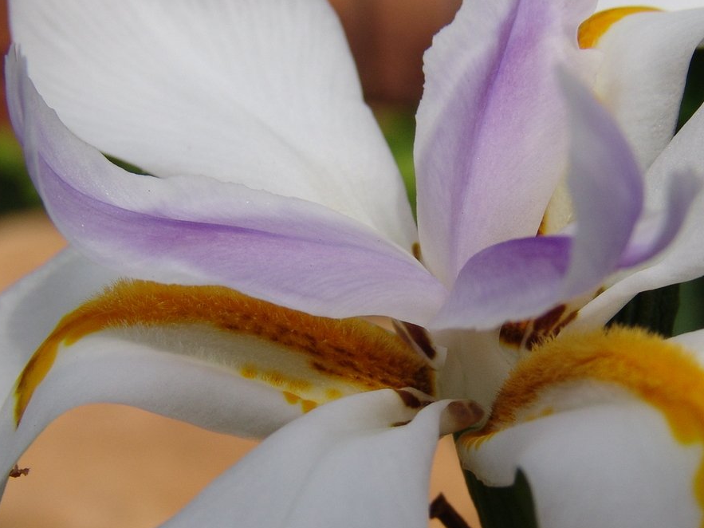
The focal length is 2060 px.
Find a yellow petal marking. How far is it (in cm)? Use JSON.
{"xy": [245, 341], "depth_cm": 13.0}
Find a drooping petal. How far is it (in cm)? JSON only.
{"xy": [214, 229], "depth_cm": 12.6}
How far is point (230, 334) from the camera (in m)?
0.130
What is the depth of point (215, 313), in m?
0.131
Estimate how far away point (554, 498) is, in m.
0.119
